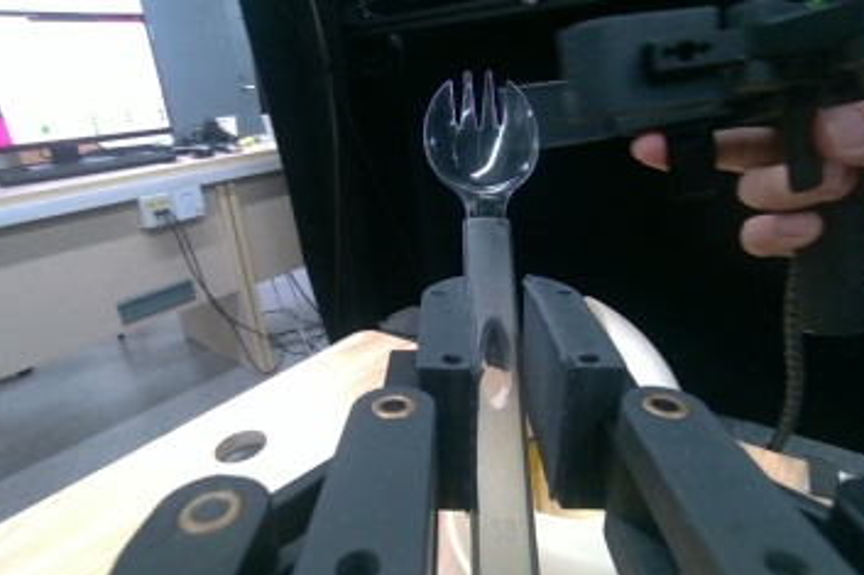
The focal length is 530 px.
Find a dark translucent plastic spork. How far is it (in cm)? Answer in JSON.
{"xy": [480, 145], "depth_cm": 12.7}
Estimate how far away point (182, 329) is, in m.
2.146
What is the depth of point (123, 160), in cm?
160.4
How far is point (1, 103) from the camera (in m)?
1.519
